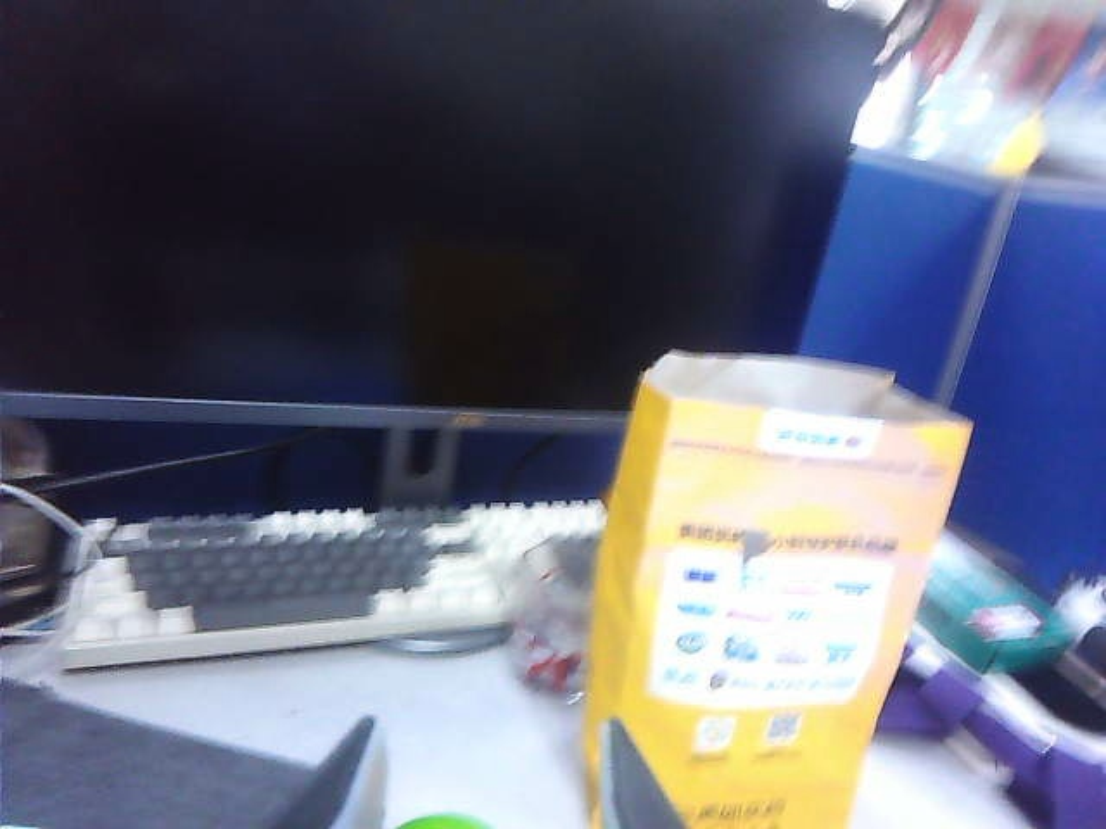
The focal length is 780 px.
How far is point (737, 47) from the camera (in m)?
0.584
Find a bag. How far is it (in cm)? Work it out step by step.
Location: (769, 605)
Endpoints: (596, 561), (903, 644)
Span in the image = √((903 − 596)² + (644 − 561)²) = 318 px
Real span ≈ 16.9 cm
Distance = focal length × real span / span in the image = 780 × 16.9 / 318 = 41.5 cm
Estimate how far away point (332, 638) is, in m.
0.564
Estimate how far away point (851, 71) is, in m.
0.632
